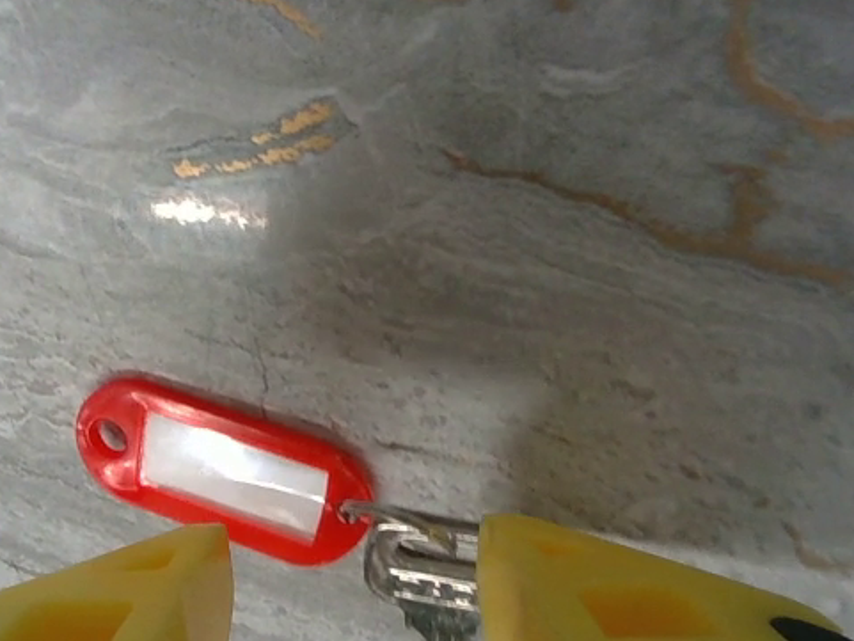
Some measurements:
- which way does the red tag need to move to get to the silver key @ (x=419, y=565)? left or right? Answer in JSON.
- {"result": "right"}
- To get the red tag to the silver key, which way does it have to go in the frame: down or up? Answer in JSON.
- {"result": "down"}
